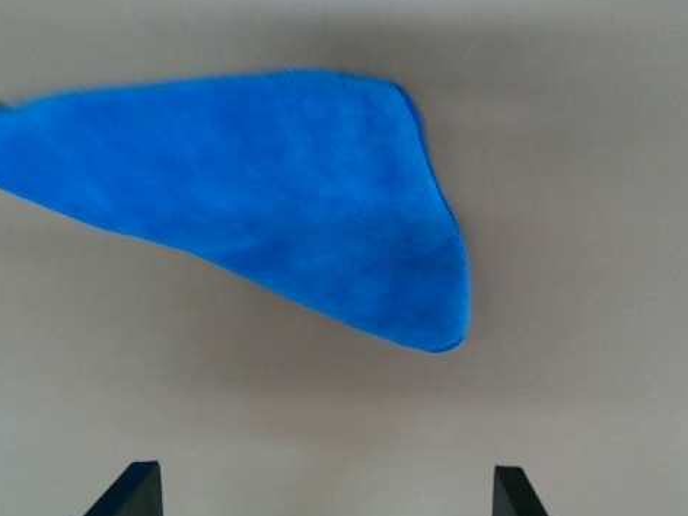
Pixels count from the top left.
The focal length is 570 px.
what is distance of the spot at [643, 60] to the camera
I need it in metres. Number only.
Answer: 0.292
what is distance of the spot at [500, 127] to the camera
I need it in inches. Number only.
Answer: 12.4
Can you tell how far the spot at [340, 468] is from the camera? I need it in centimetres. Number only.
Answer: 44.8
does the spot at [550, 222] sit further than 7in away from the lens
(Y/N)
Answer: Y.
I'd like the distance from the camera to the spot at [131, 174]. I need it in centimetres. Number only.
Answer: 32.0
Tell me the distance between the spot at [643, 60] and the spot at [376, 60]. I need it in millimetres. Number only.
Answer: 141
